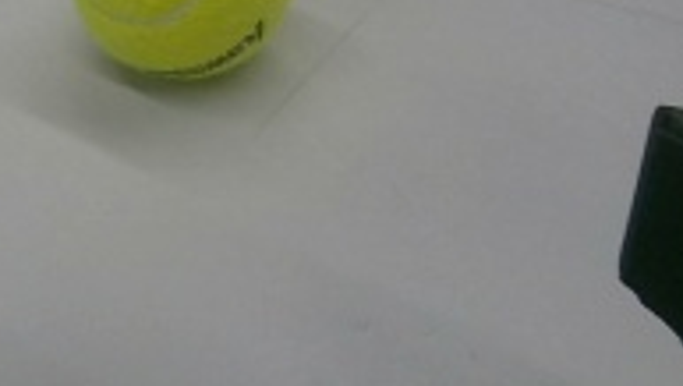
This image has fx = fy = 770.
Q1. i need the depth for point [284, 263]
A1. 0.187 meters

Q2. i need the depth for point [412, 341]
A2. 0.178 meters

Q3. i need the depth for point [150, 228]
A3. 0.189 meters

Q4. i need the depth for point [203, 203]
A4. 0.198 meters

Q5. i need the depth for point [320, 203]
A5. 0.204 meters

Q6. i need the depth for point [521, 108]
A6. 0.246 meters

